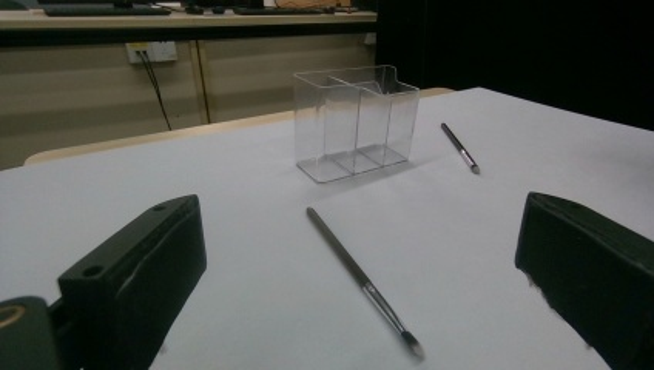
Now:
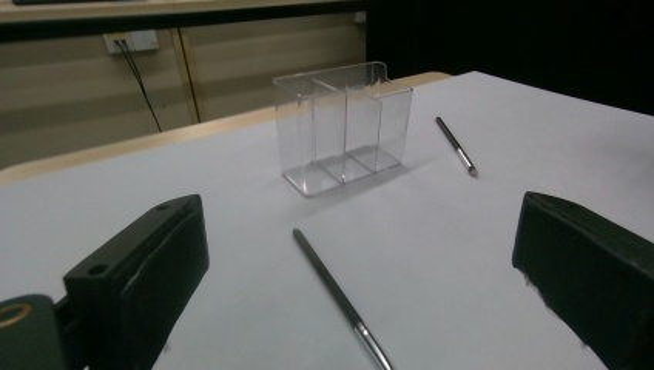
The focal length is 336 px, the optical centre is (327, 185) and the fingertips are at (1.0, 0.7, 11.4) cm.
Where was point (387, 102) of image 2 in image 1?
[396, 102]
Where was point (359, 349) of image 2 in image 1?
[367, 304]
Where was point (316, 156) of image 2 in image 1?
[329, 150]
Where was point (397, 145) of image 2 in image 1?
[403, 145]
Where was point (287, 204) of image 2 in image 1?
[300, 189]
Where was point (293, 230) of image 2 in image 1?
[307, 209]
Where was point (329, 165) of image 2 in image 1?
[340, 159]
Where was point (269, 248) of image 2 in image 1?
[283, 224]
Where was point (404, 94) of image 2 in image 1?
[413, 94]
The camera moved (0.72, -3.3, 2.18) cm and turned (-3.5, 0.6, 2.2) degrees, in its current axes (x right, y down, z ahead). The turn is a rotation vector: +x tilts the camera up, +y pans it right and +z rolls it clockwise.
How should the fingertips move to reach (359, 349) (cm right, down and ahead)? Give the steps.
Same point in image 1: (367, 304)
Lens distortion: small
With the camera's turn undone = (367, 304) rotated by (3.5, -0.6, -2.2) degrees = (367, 280)
Parallax in y = 280 - 349 = -69 px
Pixels from centre = 280 - 185 = 95 px
Depth = (focal length * move down - pixels from centre * move ahead) / parallax = (336 * (-3.3) - 95 * 2.18) / (-69) = (-1108.8 - 207.1) / (-69) = -1315.9 / (-69) = 19.1 cm
Right of the camera = (x - centre x) * depth / focal length = (359 - 327) * 19.1 / 336 = 1.8 cm
Down from the camera = (y - centre y) * depth / focal length = (349 - 185) * 19.1 / 336 = 9.3 cm
Offset = (right, down, depth) - fingertips = (1.8, 9.3, 19.1) - (1.0, 0.7, 11.4) = (0.8, 8.6, 7.7) cm
Would the fingertips close on that exact spot? no
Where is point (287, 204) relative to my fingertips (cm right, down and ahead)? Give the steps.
Same point in image 1: (300, 189)
Lens distortion: small
With the camera's turn undone = (300, 189) rotated by (3.5, -0.6, -2.2) degrees = (296, 170)
Parallax in y = 170 - 204 = -34 px
Pixels from centre = 170 - 185 = -15 px
Depth = (focal length * move down - pixels from centre * move ahead) / parallax = (336 * (-3.3) - (-15) * 2.18) / (-34) = (-1108.8 - (-32.7)) / (-34) = -1076.1 / (-34) = 31.6 cm
Right of the camera = (x - centre x) * depth / focal length = (287 - 327) * 31.6 / 336 = -3.8 cm
Down from the camera = (y - centre y) * depth / focal length = (204 - 185) * 31.6 / 336 = 1.8 cm
Offset = (right, down, depth) - fingertips = (-3.8, 1.8, 31.6) - (1.0, 0.7, 11.4) = (-4.8, 1.1, 20.2) cm
Would the fingertips close on that exact spot? no
